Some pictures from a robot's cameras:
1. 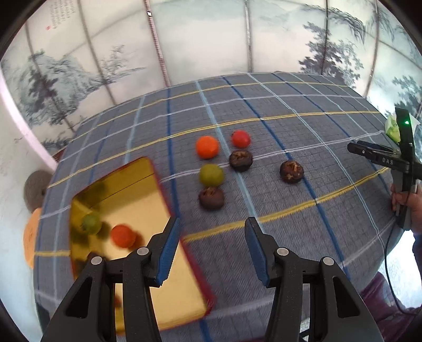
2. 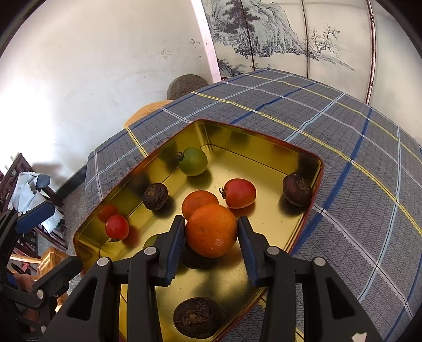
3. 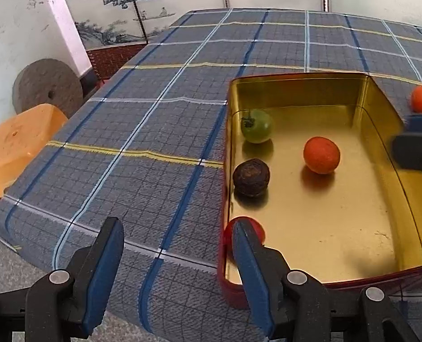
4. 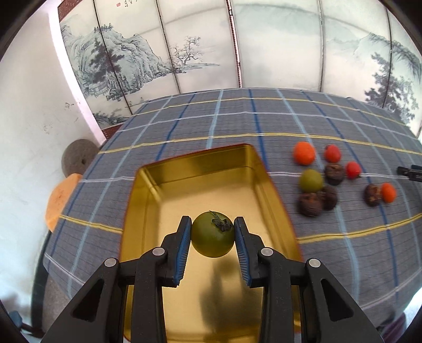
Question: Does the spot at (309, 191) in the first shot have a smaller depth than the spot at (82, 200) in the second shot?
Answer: yes

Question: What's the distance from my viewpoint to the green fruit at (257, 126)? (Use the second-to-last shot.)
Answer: 27.4cm

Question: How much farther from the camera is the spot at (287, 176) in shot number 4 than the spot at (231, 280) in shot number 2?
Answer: 11.0cm

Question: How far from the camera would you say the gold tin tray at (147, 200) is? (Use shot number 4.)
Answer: 23.3cm

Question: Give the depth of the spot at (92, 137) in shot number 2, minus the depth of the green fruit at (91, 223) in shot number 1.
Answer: 103.8cm

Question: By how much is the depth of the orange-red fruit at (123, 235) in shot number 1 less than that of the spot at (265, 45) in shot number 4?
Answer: 40.6cm

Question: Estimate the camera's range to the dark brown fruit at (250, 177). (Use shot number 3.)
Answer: 24.0cm

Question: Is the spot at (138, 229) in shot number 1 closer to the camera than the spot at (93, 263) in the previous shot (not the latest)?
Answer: no

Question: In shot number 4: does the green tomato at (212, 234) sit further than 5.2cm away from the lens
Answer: yes

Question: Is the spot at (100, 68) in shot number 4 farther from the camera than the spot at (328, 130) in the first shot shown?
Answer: yes

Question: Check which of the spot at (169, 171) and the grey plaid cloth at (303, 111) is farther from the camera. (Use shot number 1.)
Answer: the grey plaid cloth at (303, 111)

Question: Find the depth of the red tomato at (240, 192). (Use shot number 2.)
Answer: 15.5cm

